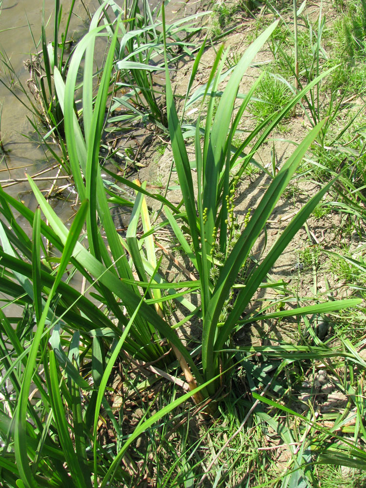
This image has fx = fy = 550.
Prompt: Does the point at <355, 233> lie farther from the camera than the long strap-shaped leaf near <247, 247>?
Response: yep

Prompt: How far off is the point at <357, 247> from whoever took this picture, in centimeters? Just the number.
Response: 135.5

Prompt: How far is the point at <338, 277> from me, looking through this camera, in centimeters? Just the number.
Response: 132.2

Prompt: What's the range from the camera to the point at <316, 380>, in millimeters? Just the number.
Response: 1199

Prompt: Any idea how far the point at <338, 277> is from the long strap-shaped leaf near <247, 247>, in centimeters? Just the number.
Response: 44.4

